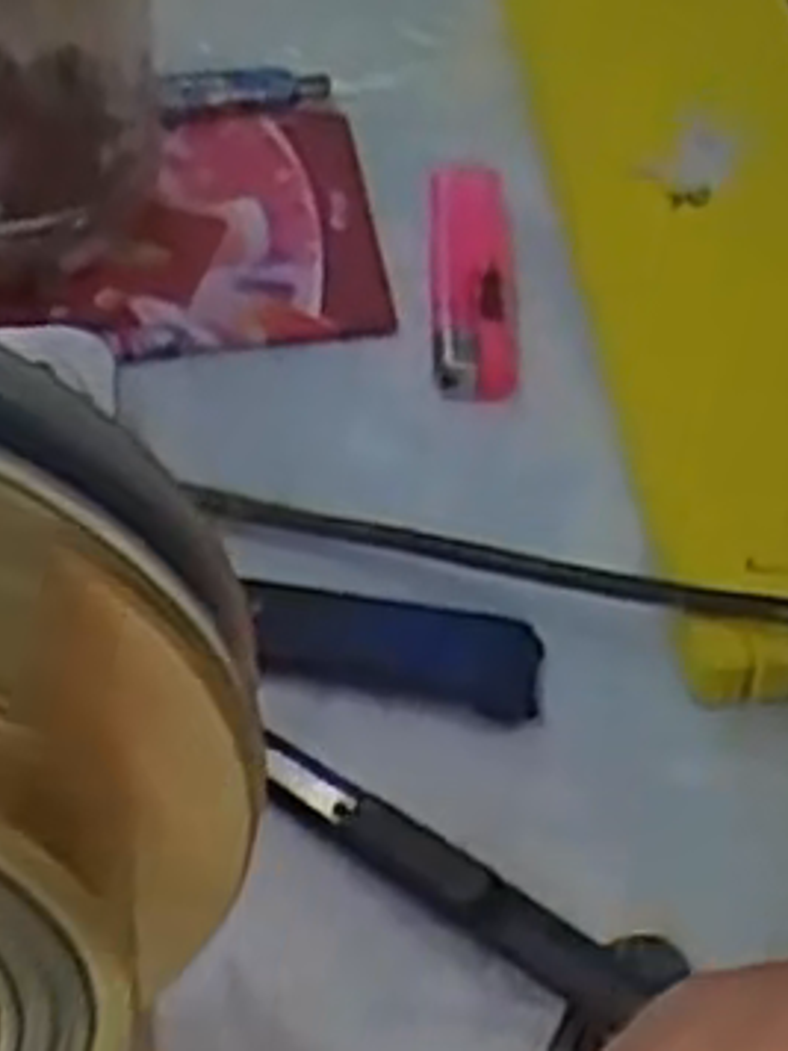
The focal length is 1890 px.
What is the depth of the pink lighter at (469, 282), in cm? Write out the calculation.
Opposite edges: (467, 165), (478, 401)
True size ≈ 5.8 cm
Apparent size = √((478 - 467)² + (401 - 165)²) = 236 px
Distance = focal length × true size / apparent size = 1890 × 5.8 / 236 = 46.4 cm
